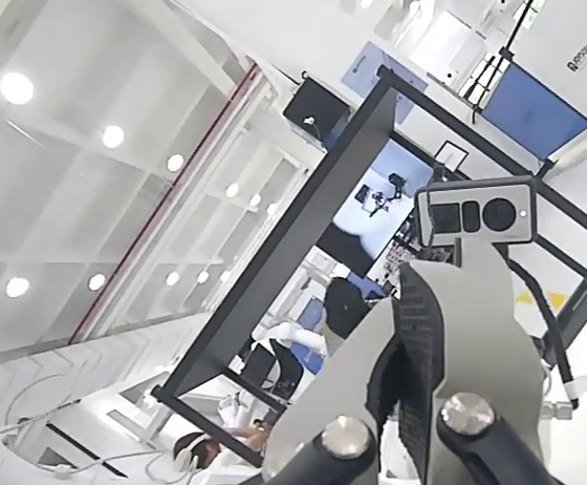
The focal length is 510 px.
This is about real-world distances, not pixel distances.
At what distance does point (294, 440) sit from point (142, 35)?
3.80 meters

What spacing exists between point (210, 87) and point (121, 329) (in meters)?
2.32

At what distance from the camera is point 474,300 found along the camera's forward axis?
9.8 centimetres

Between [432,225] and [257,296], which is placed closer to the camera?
[432,225]

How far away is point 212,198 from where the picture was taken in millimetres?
5059

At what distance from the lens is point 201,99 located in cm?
442.0

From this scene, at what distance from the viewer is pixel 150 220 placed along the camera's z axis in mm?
4590

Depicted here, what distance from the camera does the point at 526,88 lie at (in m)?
3.42

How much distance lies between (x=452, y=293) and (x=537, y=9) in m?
3.28

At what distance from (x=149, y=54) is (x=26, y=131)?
35.86 inches

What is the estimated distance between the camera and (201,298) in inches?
212.58

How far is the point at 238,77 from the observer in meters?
4.37

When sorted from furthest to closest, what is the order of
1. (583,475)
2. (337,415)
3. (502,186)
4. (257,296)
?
(257,296) → (583,475) → (502,186) → (337,415)

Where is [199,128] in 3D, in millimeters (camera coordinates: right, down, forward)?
(-773, -925, 4556)

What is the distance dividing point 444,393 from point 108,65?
3754 mm

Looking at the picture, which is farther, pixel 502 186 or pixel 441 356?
pixel 502 186

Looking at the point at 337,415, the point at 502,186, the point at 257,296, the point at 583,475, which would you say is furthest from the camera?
the point at 257,296

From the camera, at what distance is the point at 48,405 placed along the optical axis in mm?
4367

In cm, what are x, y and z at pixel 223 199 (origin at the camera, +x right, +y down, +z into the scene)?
(-64.7, -37.1, 506.4)

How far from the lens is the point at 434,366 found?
9.3cm

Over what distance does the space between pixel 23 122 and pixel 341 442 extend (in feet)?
11.62

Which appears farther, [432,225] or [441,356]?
[432,225]

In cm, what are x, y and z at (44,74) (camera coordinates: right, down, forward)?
(-135.1, -91.4, 316.1)
